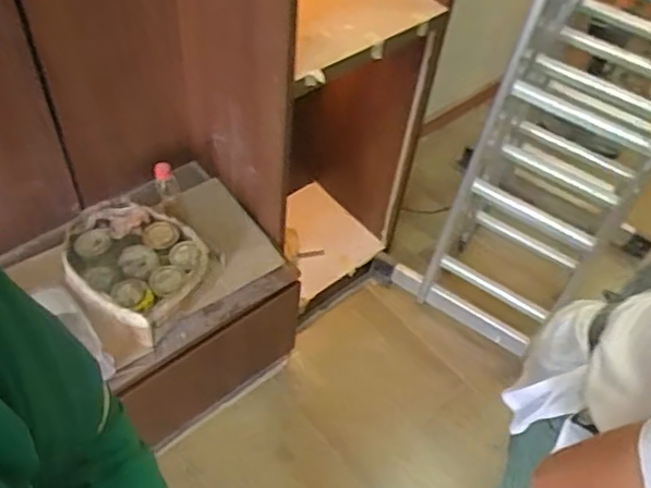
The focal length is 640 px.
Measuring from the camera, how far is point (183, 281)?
4.165 feet

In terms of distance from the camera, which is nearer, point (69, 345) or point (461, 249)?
point (69, 345)

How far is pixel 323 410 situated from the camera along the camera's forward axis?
5.648 feet

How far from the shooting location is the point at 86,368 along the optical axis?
1.330 feet

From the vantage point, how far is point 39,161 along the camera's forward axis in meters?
1.451

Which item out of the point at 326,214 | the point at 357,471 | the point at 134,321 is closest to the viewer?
the point at 134,321

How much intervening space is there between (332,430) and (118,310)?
0.744 metres

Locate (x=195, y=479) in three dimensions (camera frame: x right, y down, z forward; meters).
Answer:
(-0.300, 0.546, 1.484)

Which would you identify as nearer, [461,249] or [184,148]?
[184,148]

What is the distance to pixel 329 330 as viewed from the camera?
5.948 ft

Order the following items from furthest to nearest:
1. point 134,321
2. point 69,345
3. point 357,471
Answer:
point 357,471 → point 134,321 → point 69,345

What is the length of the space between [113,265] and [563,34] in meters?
1.136

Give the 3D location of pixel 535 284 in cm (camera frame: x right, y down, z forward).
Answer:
(66.9, 13.0, 204.9)

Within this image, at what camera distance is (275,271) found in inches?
56.22

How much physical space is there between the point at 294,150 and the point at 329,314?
49.6cm

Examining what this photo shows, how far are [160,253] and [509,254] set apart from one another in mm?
1145

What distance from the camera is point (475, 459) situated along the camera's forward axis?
64.46 inches

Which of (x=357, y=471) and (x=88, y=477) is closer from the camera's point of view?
(x=88, y=477)

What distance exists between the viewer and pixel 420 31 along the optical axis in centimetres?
131.4

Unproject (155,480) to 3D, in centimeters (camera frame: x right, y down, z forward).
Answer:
(-11.7, 16.2, 43.9)

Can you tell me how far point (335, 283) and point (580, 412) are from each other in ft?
3.777

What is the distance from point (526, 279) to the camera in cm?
204.9

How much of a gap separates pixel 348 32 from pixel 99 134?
0.601 metres
